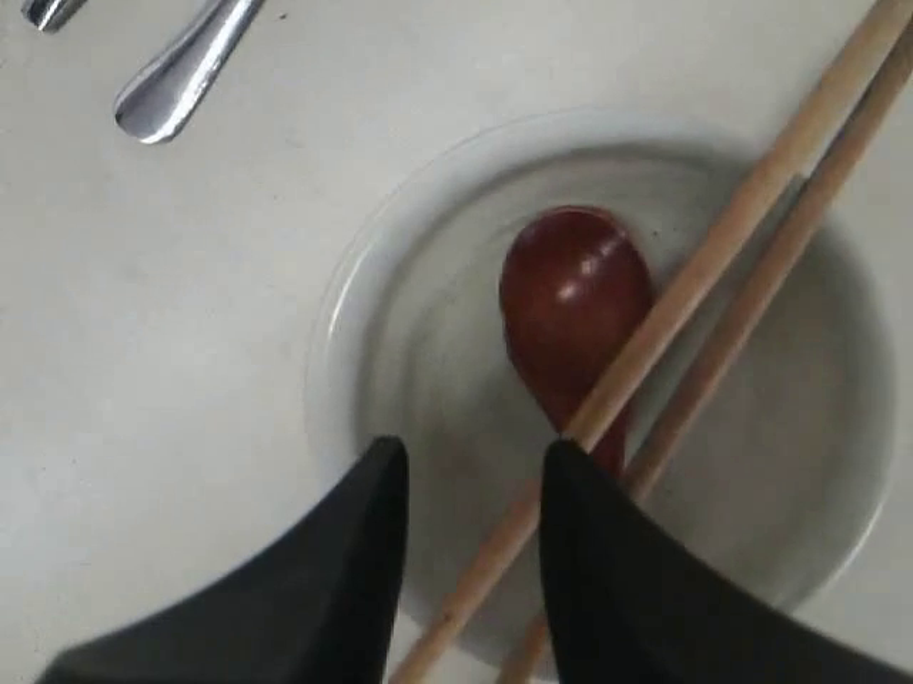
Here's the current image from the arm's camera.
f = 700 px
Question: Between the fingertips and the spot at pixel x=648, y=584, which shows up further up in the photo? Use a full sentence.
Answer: The fingertips are further up in the photo.

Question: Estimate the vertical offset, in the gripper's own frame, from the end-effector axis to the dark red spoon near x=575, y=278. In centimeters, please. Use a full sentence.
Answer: For the arm to point straight at the dark red spoon near x=575, y=278, its up/down shift in the gripper's frame is 2.0 cm up.

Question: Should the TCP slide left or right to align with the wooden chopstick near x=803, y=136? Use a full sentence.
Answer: Measured against the claw, the wooden chopstick near x=803, y=136 lies right.

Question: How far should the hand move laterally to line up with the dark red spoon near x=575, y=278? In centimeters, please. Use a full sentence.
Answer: Compared with the fingertips, the dark red spoon near x=575, y=278 sits off to the side by 3.0 cm right.

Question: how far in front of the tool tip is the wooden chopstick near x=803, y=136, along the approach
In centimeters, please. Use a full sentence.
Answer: Ignoring sideways offset, the wooden chopstick near x=803, y=136 is ahead of the fingertips along the gripper's pointing direction by 9.4 cm.

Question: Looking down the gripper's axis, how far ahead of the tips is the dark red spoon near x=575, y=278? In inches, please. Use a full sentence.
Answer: In the gripper's forward direction, the gap from the tips to the dark red spoon near x=575, y=278 measures 2.7 in.

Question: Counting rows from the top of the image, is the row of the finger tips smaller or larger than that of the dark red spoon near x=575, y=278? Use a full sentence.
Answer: The row number is larger for the finger tips.

